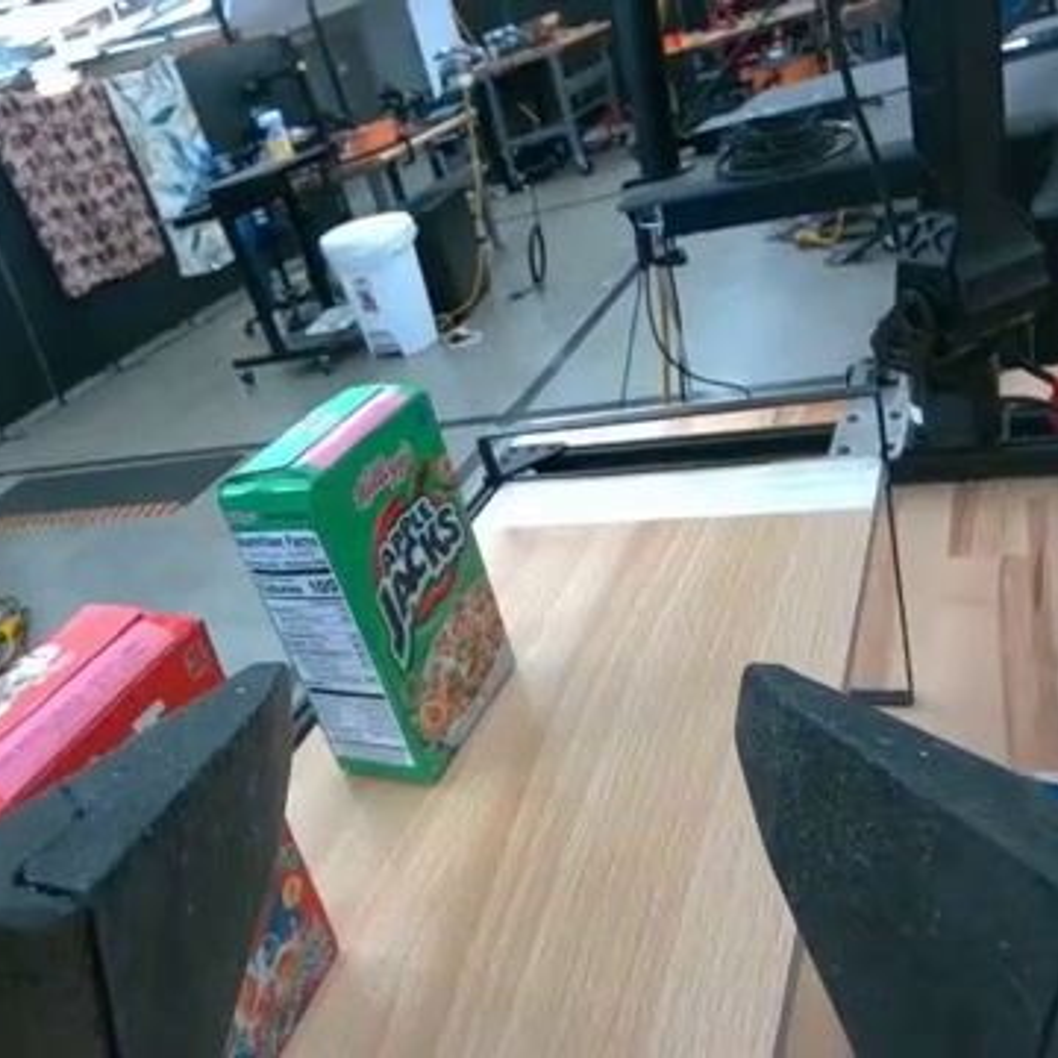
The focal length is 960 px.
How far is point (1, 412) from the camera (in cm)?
512.5
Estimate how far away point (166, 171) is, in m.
5.493
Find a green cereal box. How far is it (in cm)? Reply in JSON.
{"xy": [342, 504], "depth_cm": 29.5}
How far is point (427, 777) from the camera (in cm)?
33.2
